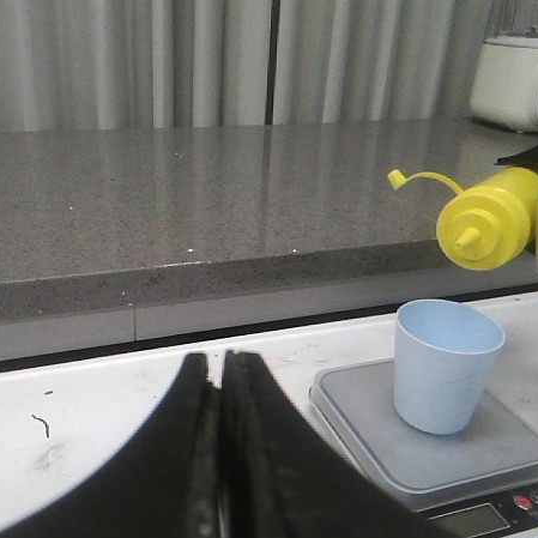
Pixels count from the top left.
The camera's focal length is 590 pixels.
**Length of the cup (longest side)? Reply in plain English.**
Taking its longest dimension, the cup measures about 102 mm.

